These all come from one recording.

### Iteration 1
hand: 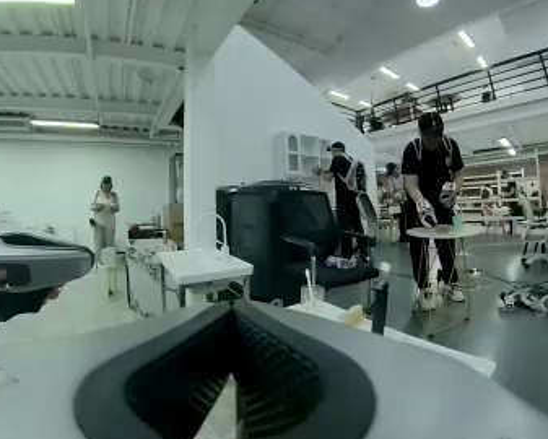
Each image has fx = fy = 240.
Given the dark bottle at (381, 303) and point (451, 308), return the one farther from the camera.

Point (451, 308)


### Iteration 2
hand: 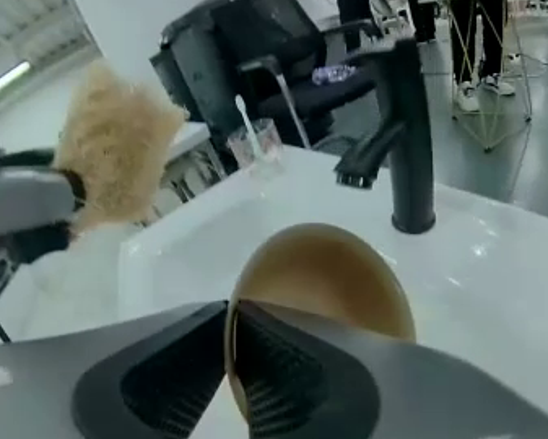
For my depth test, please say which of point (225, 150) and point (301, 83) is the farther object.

Point (225, 150)

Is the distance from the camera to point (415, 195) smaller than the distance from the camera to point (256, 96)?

Yes

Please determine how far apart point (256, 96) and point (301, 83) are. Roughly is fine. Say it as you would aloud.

Twenty-six centimetres


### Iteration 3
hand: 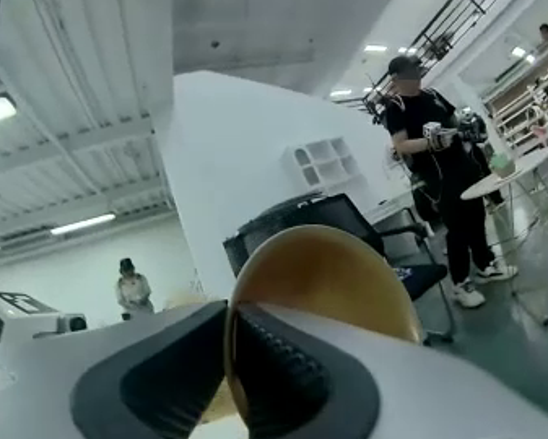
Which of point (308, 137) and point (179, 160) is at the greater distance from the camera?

Point (308, 137)

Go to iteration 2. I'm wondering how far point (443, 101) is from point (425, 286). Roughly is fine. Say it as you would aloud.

One hundred eighty-four centimetres

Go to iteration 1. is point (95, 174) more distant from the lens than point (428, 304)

Yes

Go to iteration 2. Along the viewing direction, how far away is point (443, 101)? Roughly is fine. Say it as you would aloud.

One hundred forty-six centimetres

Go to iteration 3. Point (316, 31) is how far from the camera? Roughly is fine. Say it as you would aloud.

Five hundred seventy-six centimetres

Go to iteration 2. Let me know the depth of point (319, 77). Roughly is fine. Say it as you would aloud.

One hundred one centimetres

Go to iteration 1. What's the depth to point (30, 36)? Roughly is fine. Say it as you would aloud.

One hundred thirty-two centimetres

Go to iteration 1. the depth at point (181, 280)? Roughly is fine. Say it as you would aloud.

One hundred thirty-two centimetres

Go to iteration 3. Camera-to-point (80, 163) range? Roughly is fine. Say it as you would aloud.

Two hundred fifty-seven centimetres

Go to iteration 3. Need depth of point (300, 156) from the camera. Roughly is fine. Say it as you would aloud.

Three hundred nineteen centimetres

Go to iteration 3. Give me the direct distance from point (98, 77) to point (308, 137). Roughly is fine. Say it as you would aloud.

Two hundred seventy-eight centimetres

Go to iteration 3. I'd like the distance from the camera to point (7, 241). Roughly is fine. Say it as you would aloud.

Three hundred nine centimetres

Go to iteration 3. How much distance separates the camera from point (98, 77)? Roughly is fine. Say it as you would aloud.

One hundred fifty-eight centimetres

